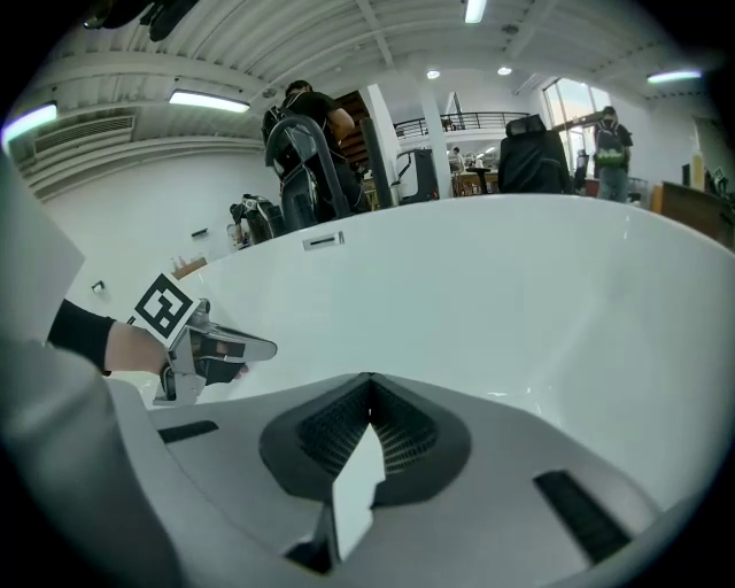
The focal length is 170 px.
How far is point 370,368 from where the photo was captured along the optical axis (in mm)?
464

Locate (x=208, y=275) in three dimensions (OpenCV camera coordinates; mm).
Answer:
(-688, -65, 585)

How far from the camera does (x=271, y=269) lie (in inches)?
17.69

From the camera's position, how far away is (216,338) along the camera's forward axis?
0.552 feet

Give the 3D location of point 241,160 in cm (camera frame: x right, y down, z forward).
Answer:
(-256.5, -262.2, 253.2)

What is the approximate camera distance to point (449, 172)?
2065mm

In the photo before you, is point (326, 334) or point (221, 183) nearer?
point (326, 334)

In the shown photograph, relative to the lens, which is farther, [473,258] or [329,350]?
[329,350]

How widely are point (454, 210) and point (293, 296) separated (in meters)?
0.434

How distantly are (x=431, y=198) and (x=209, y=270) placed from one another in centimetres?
304.5

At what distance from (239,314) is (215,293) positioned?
177mm

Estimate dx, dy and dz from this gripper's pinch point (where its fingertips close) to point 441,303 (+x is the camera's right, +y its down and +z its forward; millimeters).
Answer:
(157, -25, 237)

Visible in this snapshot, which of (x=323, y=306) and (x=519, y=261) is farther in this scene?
(x=323, y=306)

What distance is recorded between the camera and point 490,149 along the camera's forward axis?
4.752 m

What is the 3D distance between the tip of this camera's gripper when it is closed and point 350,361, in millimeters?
400

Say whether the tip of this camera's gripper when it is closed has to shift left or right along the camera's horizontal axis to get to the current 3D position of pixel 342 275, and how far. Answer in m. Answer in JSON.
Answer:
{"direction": "left", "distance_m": 0.052}

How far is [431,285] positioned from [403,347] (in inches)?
6.83

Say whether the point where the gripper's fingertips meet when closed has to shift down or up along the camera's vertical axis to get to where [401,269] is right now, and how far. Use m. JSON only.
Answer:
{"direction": "up", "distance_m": 0.095}

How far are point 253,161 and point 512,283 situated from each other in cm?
458.7

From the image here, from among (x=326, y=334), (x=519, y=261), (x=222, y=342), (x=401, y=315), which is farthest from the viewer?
(x=326, y=334)

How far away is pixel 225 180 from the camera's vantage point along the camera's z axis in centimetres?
234.6

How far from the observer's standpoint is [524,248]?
0.829 ft

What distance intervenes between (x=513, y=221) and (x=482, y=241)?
0.231ft

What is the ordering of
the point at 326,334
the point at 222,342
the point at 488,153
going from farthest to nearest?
the point at 488,153
the point at 326,334
the point at 222,342

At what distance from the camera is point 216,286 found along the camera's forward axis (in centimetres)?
58.2

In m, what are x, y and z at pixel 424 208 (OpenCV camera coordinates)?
(0.100, -0.148, 0.290)

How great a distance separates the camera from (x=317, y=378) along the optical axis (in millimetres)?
539
